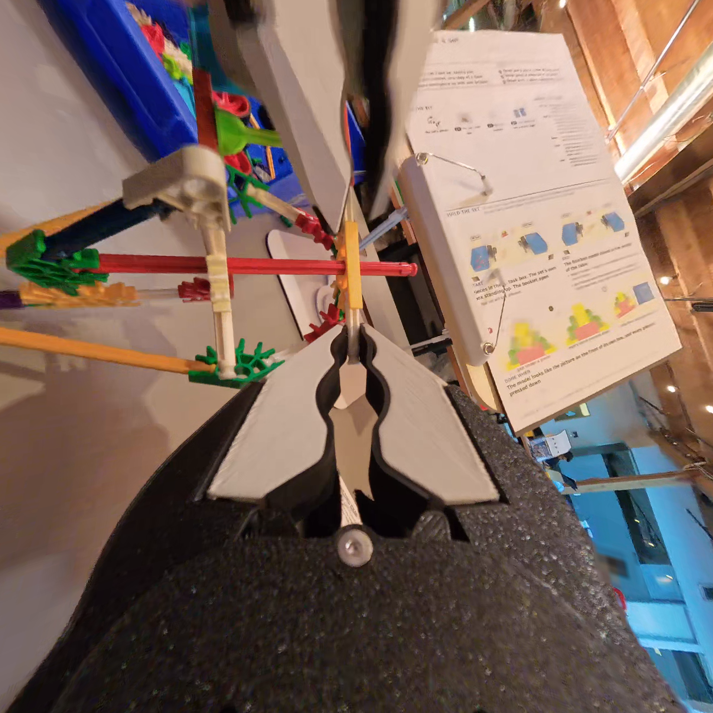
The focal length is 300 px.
Does the point at (96, 547) lie beyond 6 cm of the camera?
1: Yes 2: No

1

Does the point at (451, 685) lie beyond 2.1 cm of the camera?
1: Yes 2: No

1

Does the point at (214, 608) lie beyond 2.9 cm of the camera?
1: No 2: Yes

2

